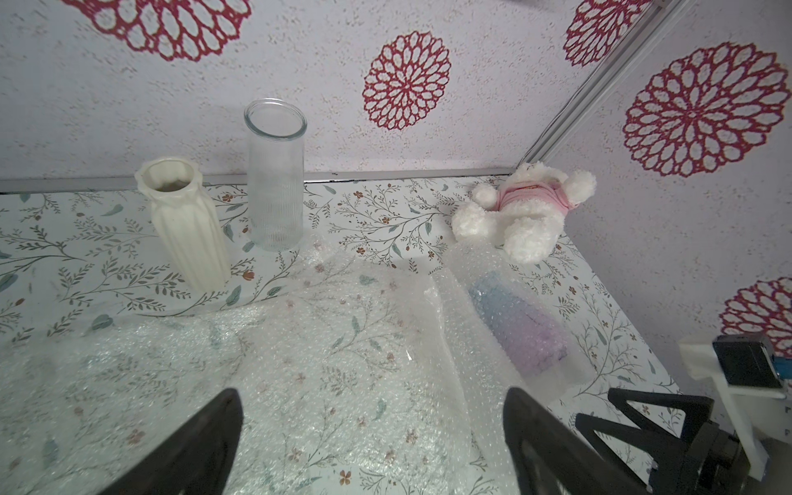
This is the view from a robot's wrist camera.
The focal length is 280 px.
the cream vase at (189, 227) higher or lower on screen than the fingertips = Higher
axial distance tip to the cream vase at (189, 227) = 7.3 inches
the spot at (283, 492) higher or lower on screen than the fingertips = Lower
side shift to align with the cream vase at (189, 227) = Left 7.1 inches
